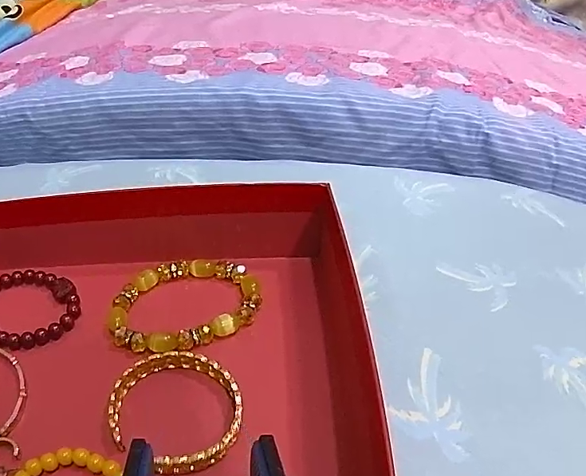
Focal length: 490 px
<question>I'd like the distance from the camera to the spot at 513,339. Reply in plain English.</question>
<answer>23.8 cm from the camera.</answer>
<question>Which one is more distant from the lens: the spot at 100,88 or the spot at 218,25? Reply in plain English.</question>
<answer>The spot at 218,25, I'd say.</answer>
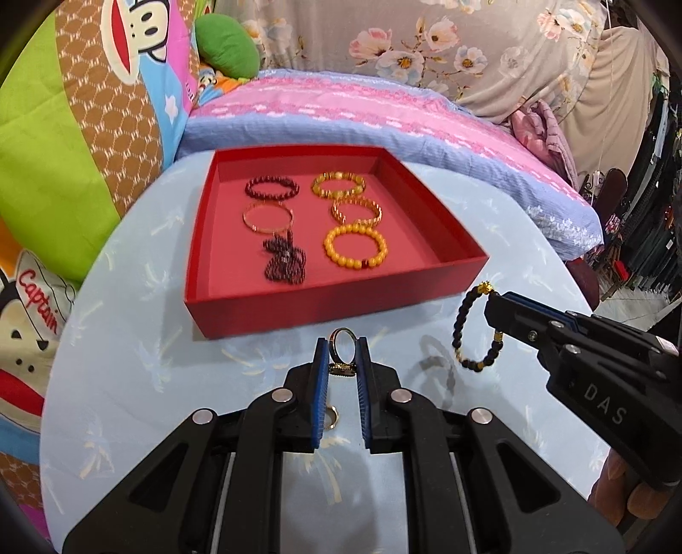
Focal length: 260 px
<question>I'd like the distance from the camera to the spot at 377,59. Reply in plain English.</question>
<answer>86.5 cm from the camera.</answer>
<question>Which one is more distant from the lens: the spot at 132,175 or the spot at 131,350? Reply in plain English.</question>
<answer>The spot at 132,175, I'd say.</answer>
